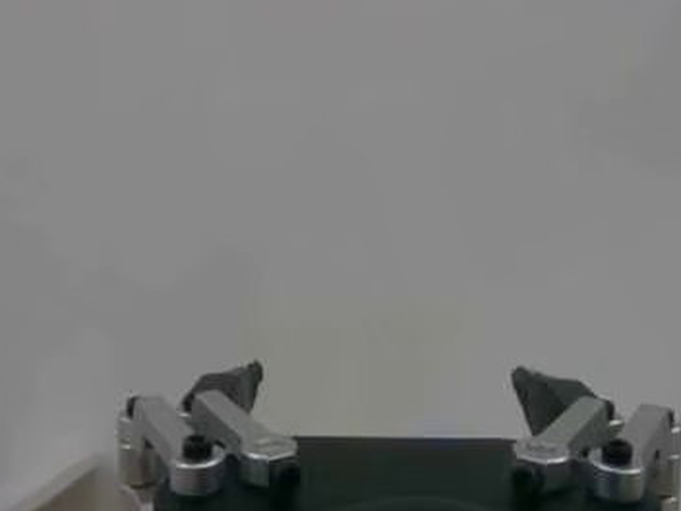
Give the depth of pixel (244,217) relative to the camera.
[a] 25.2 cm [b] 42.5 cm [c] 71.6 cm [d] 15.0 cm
[c] 71.6 cm
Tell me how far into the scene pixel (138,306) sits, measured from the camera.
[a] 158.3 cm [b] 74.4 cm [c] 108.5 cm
[b] 74.4 cm
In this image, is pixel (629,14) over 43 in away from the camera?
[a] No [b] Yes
[a] No
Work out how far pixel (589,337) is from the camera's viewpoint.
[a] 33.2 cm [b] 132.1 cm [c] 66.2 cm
[c] 66.2 cm
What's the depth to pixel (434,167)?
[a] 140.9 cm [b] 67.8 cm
[b] 67.8 cm
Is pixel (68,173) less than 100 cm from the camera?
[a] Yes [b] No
[a] Yes
